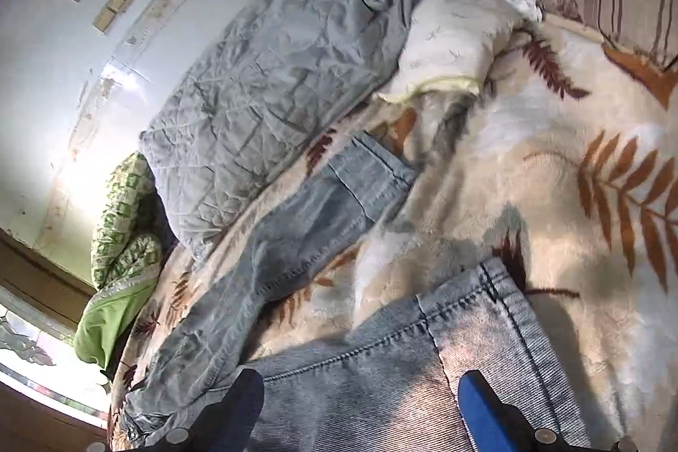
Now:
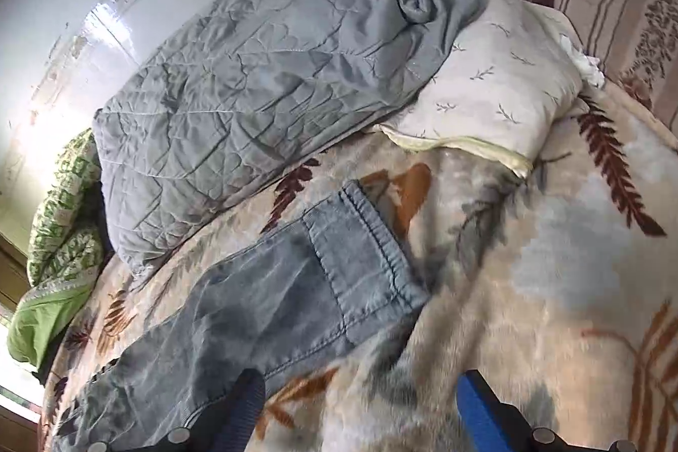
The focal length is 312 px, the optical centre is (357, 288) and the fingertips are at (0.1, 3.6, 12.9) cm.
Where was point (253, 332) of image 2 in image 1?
[299, 236]
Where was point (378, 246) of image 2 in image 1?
[383, 163]
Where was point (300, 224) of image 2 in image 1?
[327, 168]
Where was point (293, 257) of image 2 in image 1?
[325, 186]
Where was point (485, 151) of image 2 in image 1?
[446, 83]
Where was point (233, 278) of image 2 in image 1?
[282, 215]
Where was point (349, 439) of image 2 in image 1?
[370, 266]
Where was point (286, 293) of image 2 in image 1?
[321, 208]
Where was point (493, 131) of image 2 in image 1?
[449, 68]
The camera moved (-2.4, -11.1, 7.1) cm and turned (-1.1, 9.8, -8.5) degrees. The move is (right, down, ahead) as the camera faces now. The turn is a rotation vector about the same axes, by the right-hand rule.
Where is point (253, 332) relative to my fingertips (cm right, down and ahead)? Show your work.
In image 1: (299, 236)
Lens distortion: small
Without the rotation = (299, 236) rotated by (1.1, -9.8, 8.5) degrees = (251, 215)
Shift in y = 215 − 332 = -117 px
Pixels from centre = 215 − 288 = -73 px
Depth = (focal length × move down − pixels from centre × move ahead) ÷ shift = (312 × (-11.1) − (-73) × 7.1) ÷ (-117) = (-3463.2 − (-518.3)) ÷ (-117) = -2944.9 ÷ (-117) = 25.2 cm
Right of the camera ≈ -8.8 cm
Down from the camera ≈ 3.7 cm
Offset = (right, down, depth) − fingertips = (-8.8, 3.7, 25.2) − (0.1, 3.6, 12.9) = (-8.9, 0.1, 12.3) cm
If I closed now, would that point be between the fingertips? no
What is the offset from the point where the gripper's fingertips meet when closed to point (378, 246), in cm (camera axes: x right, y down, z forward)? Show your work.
In image 1: (383, 163)
Lens distortion: too large to triangulate
Depth by eye ≈ 25.5 cm
Right of the camera = (x − centre x) × depth ÷ focal length = (378 − 357) × 25.5 ÷ 312 = 1.7 cm
Down from the camera = (y − centre y) × depth ÷ focal length = (246 − 288) × 25.5 ÷ 312 = -3.4 cm
Offset = (right, down, depth) − fingertips = (1.7, -3.4, 25.5) − (0.1, 3.6, 12.9) = (1.6, -7.0, 12.6) cm
If I closed now, would that point be between the fingertips? no
